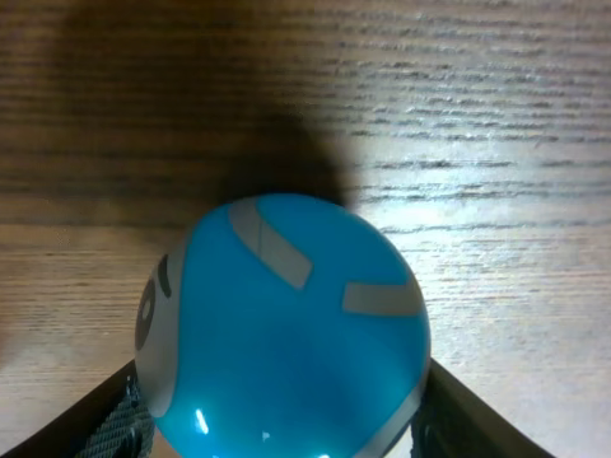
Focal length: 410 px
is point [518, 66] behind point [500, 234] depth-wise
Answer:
No
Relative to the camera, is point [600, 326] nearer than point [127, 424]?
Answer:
No
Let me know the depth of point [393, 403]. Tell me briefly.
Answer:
Point [393, 403] is at a depth of 2.9 inches.
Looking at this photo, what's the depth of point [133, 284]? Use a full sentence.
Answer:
Relative to the camera, point [133, 284] sits at a depth of 4.6 inches.
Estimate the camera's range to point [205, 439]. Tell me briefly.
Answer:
The scene depth at point [205, 439] is 2.7 inches.
